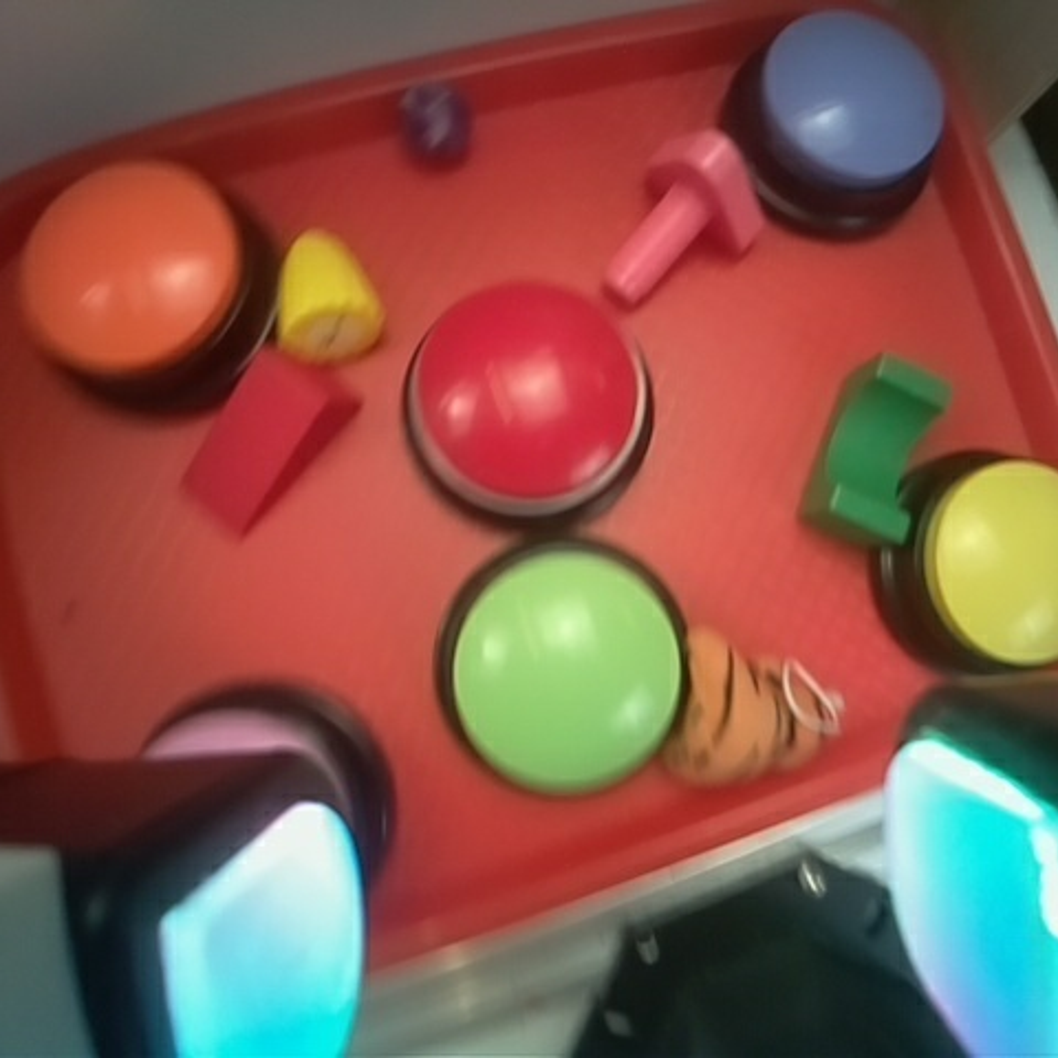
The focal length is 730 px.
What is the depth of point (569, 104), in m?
0.283
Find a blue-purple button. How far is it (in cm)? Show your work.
Pixel: (849, 109)
Opposite edges: (765, 46), (916, 197)
Span in the image = √((916 − 765)² + (197 − 46)²) = 214 px
Real span ≈ 8.1 cm
Depth = focal length × real span ÷ span in the image = 730 × 8.1 ÷ 214 = 27.6 cm
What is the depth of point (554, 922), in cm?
25.1
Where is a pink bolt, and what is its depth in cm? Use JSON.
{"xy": [682, 206], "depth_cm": 26.0}
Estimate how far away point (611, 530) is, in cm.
26.8
